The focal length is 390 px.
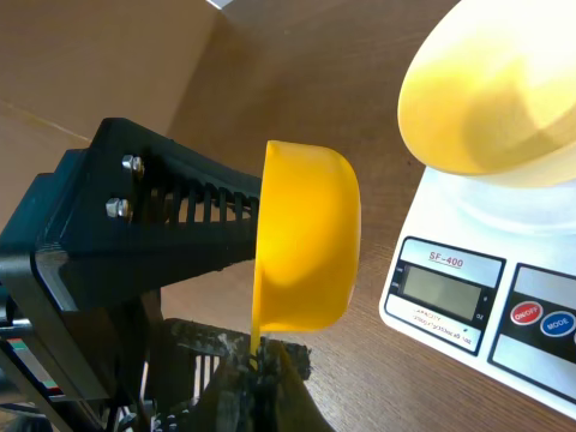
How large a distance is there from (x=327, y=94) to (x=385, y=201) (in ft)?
0.593

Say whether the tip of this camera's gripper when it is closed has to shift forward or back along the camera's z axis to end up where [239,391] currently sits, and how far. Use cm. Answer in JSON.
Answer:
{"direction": "back", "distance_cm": 2.7}

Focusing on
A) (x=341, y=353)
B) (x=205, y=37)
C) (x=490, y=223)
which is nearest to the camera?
(x=490, y=223)

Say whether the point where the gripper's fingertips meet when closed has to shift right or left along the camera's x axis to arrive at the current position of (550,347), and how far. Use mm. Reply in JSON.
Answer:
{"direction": "right", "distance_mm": 133}

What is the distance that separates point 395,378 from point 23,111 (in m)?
0.816

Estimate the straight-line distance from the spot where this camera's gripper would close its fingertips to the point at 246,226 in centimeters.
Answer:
3.6

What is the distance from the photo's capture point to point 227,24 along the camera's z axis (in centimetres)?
82.6

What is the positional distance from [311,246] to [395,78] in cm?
32.0

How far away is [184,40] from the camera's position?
2.855 ft

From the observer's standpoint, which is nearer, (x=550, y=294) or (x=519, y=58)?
(x=550, y=294)

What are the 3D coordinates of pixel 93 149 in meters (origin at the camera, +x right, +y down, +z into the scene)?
(-0.056, -0.019, 0.109)

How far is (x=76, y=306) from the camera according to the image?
90 mm

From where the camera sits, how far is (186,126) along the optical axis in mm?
792

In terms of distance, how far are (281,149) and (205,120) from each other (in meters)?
0.647

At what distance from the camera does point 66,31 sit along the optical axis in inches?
29.29

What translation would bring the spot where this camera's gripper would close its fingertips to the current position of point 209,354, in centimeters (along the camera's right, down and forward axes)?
(-3.3, 3.5, 9.8)

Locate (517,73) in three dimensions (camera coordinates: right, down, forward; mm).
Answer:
(133, -82, 233)

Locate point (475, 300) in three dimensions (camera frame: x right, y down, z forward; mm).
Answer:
(106, 48, 227)

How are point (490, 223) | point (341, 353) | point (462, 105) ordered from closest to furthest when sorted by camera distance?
point (490, 223) → point (462, 105) → point (341, 353)

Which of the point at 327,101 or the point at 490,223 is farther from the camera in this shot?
the point at 327,101

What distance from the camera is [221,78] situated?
0.739 metres

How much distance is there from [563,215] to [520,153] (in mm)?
40

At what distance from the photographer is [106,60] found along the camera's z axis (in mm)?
789

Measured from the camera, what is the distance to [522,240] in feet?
0.709

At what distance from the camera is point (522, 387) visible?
0.657 feet

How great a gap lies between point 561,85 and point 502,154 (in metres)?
0.044

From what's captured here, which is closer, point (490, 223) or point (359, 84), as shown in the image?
point (490, 223)
